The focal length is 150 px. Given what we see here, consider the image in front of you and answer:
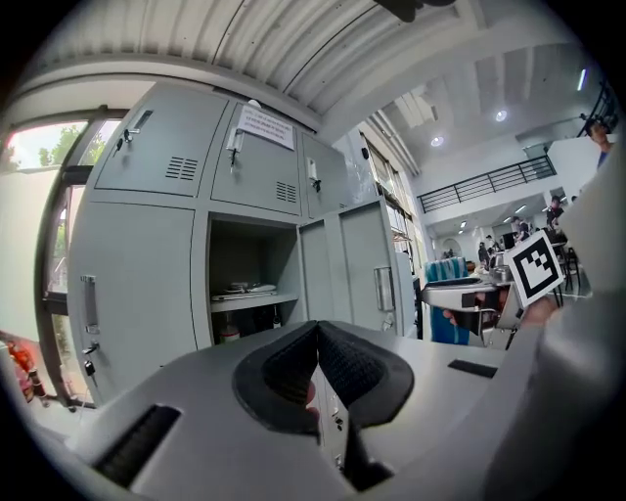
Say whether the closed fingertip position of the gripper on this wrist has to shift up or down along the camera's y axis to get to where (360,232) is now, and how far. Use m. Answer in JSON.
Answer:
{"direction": "up", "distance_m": 0.093}

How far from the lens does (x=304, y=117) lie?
118.0 centimetres

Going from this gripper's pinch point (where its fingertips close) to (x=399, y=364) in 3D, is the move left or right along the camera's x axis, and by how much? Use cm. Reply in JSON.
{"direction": "right", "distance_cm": 3.0}

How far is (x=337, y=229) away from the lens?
35.6 cm

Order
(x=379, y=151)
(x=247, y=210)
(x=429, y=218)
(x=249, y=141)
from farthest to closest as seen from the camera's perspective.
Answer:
(x=429, y=218) → (x=379, y=151) → (x=249, y=141) → (x=247, y=210)

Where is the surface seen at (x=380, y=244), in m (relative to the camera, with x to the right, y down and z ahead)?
(0.140, -0.012, 0.297)

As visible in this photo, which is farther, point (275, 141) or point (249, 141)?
point (275, 141)

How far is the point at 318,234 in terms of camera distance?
0.405 meters

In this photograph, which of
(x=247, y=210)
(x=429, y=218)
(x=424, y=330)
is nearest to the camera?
(x=247, y=210)

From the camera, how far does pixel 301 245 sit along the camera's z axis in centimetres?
42.8

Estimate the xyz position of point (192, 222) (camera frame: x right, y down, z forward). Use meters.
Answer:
(-0.254, -0.057, 0.253)

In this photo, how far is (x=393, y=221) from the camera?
10.755ft

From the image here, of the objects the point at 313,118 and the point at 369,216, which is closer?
the point at 369,216

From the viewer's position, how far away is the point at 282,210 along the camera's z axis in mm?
407

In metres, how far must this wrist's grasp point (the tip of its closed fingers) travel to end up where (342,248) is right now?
0.249

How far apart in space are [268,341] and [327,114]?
1.950m

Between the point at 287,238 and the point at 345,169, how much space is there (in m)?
0.500

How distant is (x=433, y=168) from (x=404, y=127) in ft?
6.442

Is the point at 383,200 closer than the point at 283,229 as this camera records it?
Yes

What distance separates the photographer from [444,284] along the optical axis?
7.03 inches

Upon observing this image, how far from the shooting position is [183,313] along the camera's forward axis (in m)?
0.213

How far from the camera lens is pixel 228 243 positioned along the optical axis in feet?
1.766

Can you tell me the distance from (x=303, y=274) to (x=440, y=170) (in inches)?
258.57

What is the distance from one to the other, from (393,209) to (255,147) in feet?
12.814

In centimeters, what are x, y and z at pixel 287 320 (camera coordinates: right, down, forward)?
(-9.5, 24.7, 48.1)

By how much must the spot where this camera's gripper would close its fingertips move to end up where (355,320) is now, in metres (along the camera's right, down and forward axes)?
(0.087, 0.109, 0.204)

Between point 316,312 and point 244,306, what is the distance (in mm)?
192
